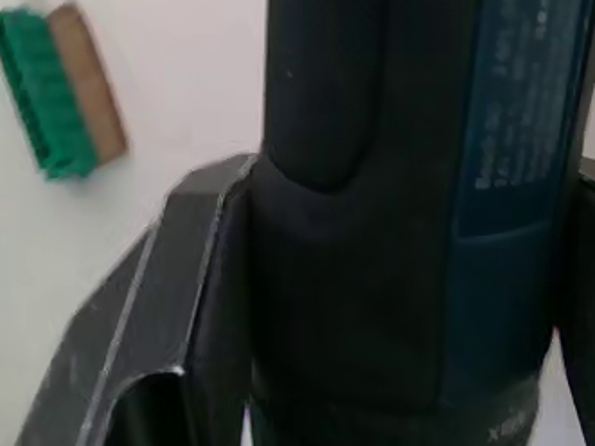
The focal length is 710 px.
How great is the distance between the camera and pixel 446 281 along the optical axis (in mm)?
70

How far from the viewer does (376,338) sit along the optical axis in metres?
0.074

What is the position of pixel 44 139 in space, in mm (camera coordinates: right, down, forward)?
(-69, -23, 194)

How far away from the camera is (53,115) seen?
0.193m

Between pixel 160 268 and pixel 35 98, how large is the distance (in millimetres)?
139

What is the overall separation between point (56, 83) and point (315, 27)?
0.148m

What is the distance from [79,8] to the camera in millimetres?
198

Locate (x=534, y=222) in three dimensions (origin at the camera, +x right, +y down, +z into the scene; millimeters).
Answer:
(24, 0, 72)

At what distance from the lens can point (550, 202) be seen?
0.072 meters

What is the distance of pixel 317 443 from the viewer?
85 mm

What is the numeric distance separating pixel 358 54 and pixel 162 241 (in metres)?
0.028

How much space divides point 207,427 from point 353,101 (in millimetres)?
33

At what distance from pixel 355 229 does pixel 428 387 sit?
0.065ft

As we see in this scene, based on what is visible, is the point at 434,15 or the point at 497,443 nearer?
the point at 434,15

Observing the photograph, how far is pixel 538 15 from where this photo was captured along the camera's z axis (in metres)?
0.061

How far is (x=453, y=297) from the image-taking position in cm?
7.1

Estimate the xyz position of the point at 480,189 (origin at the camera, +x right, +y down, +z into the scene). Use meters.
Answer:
(0.017, -0.003, 0.066)

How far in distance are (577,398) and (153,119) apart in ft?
0.456

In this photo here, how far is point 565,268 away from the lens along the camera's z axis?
0.267 ft
